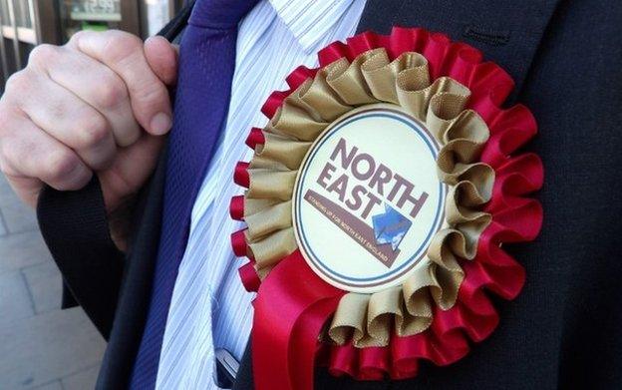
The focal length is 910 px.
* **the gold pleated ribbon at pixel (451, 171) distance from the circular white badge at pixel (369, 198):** 0.029 metres
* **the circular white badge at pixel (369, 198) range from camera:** 0.283 metres
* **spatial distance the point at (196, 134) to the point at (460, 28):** 0.124 metres
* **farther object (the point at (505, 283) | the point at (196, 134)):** the point at (196, 134)
